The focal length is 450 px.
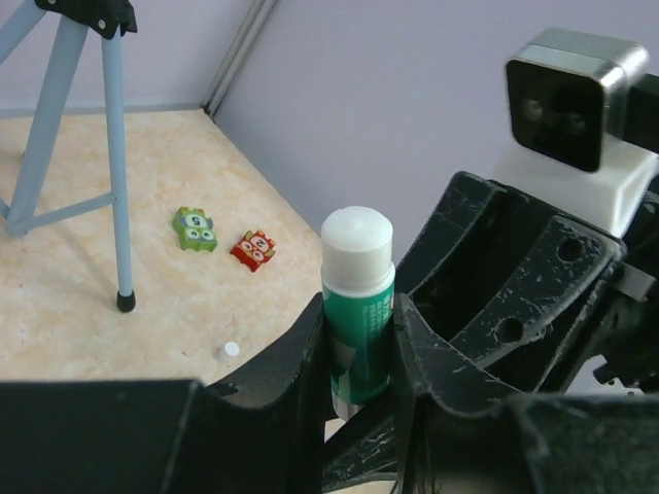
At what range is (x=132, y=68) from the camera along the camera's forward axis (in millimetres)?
744

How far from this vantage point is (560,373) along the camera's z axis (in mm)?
159

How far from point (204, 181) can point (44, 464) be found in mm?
767

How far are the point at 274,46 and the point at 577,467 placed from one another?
92.7cm

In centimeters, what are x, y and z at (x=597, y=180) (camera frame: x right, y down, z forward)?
(9.7, -2.4, 15.4)

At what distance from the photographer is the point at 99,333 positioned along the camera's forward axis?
49.8 centimetres

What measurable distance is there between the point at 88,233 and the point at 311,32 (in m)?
0.518

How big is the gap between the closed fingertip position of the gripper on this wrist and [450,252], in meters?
0.043

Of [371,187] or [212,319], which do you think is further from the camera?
[371,187]

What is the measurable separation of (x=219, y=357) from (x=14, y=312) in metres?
0.216

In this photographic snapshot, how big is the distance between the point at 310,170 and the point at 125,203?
488 millimetres

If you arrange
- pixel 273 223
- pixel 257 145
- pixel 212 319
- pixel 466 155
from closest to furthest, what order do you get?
1. pixel 212 319
2. pixel 466 155
3. pixel 273 223
4. pixel 257 145

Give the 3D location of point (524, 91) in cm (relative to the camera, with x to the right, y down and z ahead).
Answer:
(7.2, -5.8, 15.9)

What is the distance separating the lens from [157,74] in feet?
2.603

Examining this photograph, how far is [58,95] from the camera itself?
15.54 inches

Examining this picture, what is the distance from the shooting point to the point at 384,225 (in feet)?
0.360

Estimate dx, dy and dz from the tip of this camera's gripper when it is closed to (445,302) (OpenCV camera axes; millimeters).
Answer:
(36, 3, 30)

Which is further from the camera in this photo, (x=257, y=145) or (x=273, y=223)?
(x=257, y=145)

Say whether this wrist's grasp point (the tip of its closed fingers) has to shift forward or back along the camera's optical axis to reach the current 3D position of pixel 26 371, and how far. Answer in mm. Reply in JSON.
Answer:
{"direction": "forward", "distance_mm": 288}

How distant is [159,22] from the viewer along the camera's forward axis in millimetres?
711

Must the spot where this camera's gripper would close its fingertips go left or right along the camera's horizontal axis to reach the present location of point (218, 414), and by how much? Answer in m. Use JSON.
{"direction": "left", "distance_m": 0.021}

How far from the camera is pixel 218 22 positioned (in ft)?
2.631

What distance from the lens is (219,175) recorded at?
0.802 meters

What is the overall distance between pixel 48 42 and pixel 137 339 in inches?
16.54

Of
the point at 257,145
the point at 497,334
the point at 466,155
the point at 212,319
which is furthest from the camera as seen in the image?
the point at 257,145

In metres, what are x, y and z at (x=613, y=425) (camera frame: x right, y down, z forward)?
(0.021, 0.013, 0.031)

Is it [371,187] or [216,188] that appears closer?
[216,188]
